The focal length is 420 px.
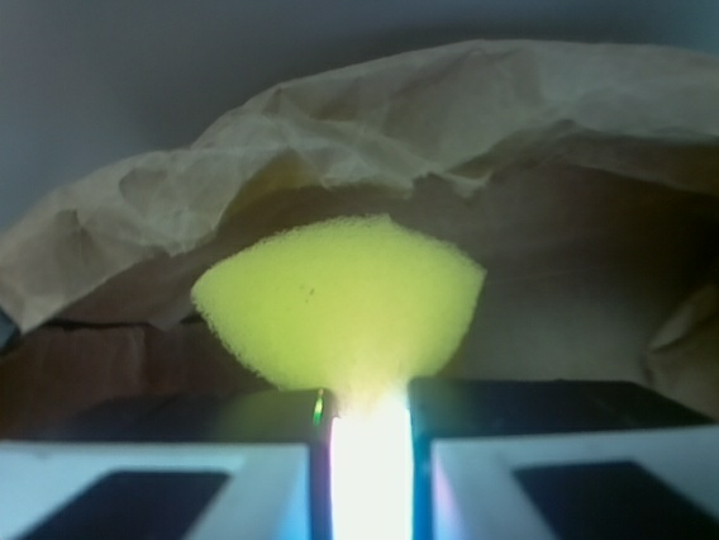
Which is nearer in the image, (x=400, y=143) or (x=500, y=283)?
(x=400, y=143)

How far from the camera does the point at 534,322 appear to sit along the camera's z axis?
17.4cm

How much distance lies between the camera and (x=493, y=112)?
67 mm

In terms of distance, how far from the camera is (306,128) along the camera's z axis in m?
0.069

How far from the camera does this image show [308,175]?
7.0cm

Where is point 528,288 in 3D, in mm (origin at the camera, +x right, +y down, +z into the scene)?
(72, 8, 177)

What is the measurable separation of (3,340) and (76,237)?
0.94 inches

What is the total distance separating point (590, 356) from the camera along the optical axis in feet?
0.538

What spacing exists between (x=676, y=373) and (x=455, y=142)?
0.434 feet

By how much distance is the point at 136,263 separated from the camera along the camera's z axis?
7.9 cm

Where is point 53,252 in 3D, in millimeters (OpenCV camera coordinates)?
(-57, -3, 75)

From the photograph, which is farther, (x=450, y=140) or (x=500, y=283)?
(x=500, y=283)

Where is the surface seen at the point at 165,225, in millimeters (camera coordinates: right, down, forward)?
(-34, -8, 73)

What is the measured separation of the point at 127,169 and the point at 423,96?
53 mm

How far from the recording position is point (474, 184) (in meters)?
0.075

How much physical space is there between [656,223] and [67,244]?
187 millimetres

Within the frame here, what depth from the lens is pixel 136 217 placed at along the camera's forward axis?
72mm

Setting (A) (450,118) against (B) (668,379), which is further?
(B) (668,379)

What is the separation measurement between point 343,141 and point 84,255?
0.175 feet

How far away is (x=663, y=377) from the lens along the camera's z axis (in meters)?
0.144

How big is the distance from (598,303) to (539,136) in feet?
0.414
